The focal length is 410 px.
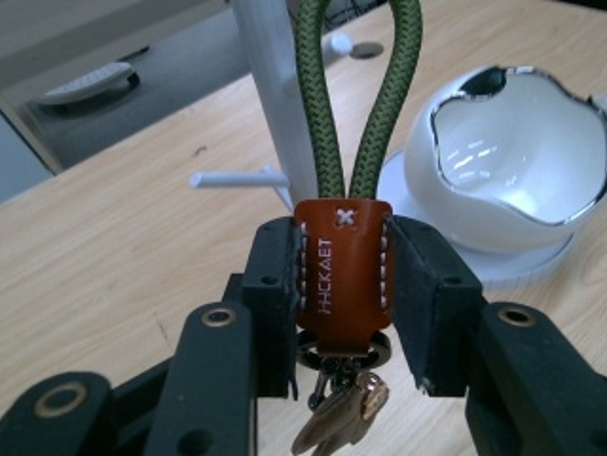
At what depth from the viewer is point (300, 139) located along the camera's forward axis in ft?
0.626

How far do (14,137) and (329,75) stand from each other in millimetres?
1166

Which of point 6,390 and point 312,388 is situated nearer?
point 312,388

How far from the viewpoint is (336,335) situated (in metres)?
0.100

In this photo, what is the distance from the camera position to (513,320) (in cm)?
7.3

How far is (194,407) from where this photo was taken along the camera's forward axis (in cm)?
5.4

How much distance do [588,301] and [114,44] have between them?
138.9cm

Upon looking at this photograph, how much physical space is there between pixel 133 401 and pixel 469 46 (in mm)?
576

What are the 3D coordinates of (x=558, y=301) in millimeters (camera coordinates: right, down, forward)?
(179, 51, 288)

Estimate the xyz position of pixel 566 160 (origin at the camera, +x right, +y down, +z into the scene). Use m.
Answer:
(0.188, -0.048, 0.294)

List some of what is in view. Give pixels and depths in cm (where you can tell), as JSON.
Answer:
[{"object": "side peg", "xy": [238, 177]}, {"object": "key fob", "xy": [342, 276], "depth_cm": 10.0}, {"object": "white bowl", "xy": [515, 151], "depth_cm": 32.1}]

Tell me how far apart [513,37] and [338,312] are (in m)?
0.560

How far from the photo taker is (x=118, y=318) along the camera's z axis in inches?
13.14

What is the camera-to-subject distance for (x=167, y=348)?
1.015 ft

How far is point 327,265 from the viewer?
10.1cm

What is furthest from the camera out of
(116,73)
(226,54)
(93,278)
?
(226,54)

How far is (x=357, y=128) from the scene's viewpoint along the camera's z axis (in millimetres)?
450

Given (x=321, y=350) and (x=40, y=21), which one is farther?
(x=40, y=21)
